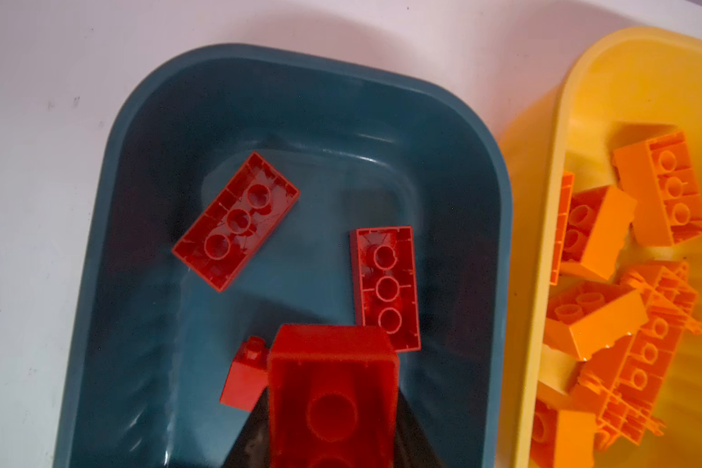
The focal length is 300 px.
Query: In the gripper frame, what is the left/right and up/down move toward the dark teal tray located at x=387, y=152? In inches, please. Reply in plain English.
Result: Roughly 1.4 inches to the right and 1.9 inches up.
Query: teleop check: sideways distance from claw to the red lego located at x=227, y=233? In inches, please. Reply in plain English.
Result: 2.0 inches to the left, roughly.
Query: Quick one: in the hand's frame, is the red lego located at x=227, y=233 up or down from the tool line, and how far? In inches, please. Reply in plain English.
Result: Offset is 0.7 inches up.
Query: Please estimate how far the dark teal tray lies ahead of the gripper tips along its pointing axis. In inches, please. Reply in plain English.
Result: 4.6 inches along the approach axis.
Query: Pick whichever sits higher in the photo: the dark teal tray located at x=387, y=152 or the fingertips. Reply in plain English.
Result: In the photo, the dark teal tray located at x=387, y=152 appears higher than the fingertips.
